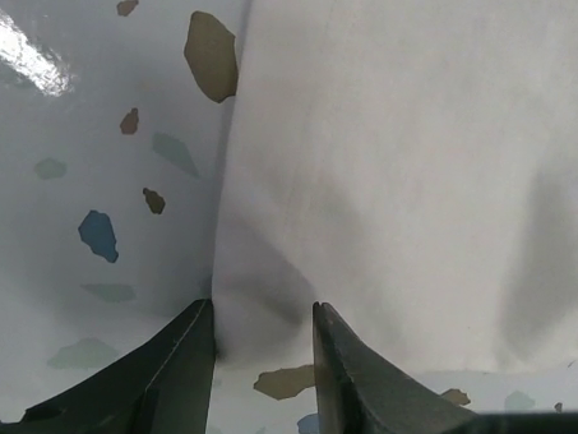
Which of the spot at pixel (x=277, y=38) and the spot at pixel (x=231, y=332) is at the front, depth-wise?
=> the spot at pixel (x=277, y=38)
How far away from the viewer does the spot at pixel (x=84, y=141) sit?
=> approx. 12.3 centimetres
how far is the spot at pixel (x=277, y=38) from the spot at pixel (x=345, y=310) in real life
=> approx. 8.6 centimetres
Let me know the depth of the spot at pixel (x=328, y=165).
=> approx. 13.8 centimetres
